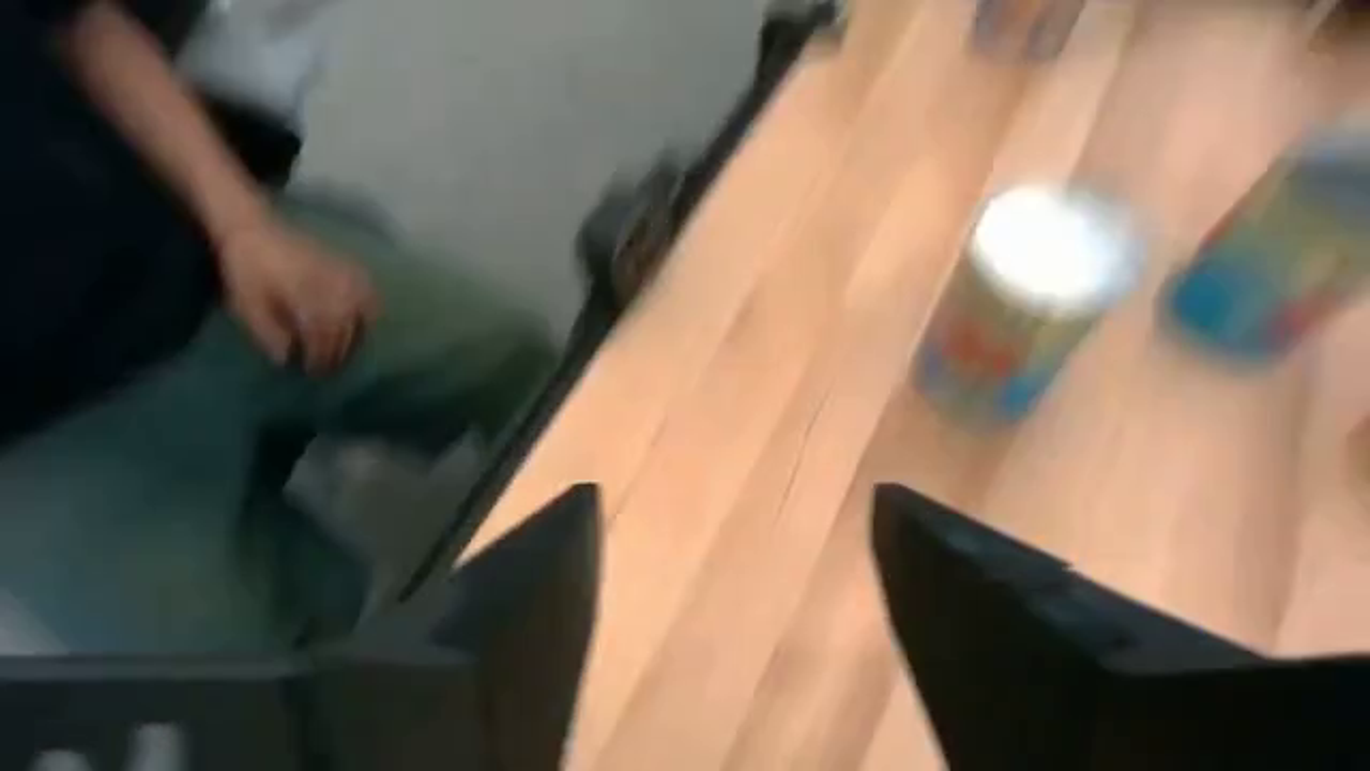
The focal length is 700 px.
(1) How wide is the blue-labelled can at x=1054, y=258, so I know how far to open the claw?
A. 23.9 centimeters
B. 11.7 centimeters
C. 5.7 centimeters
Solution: C
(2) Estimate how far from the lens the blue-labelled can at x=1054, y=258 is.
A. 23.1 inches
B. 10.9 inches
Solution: B
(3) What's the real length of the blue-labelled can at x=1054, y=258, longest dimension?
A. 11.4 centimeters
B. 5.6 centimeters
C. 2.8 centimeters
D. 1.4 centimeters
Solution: A
